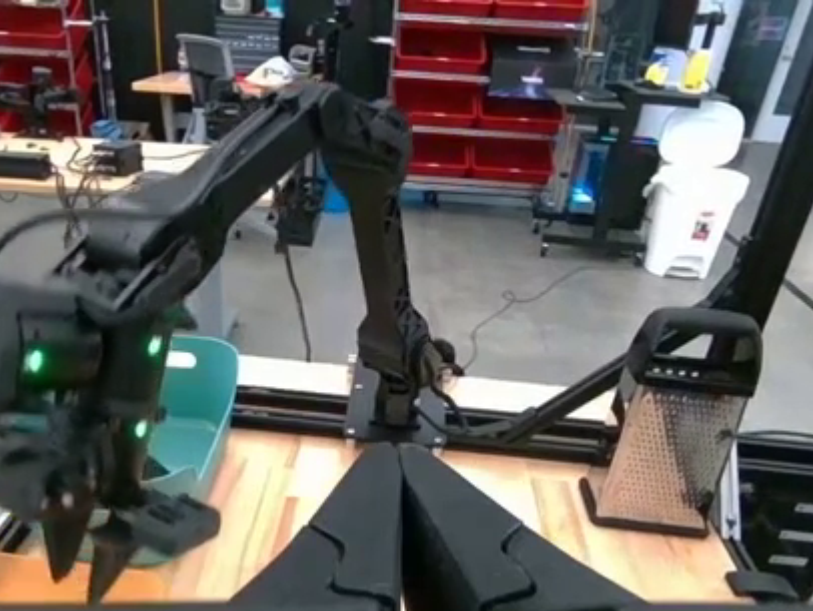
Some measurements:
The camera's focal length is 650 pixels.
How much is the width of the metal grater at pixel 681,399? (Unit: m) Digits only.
0.121
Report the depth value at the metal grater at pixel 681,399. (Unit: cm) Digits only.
63.6
